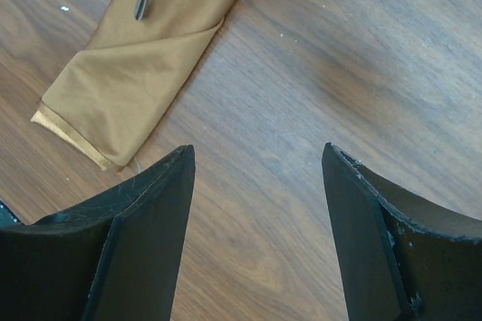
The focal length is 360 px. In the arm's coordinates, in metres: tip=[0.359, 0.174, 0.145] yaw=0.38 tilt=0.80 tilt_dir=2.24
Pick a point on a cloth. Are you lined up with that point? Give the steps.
Cloth: at (110, 97)
Going straight down, the gripper lands at: (307, 114)
Offset right in the picture ≈ -0.168 m
Offset up in the picture ≈ 0.010 m
Picture right, in the arm's axes = (cos(yaw), sin(yaw)) = (cos(0.38), sin(0.38)) = (0.929, 0.371)
Picture up, in the arm's axes = (-sin(yaw), cos(yaw)) = (-0.371, 0.929)
Move = offset right × picture right + offset up × picture up = -0.168 × (0.929, 0.371) + 0.010 × (-0.371, 0.929) = (-0.160, -0.053) m
Goal = tip + move = (0.359, 0.174) + (-0.160, -0.053) = (0.199, 0.121) m
Distance to move = √((-0.160)² + (-0.053)²) = 0.169 m
Lined up (within 0.02 m)? 0.169 ≥ 0.02, so no
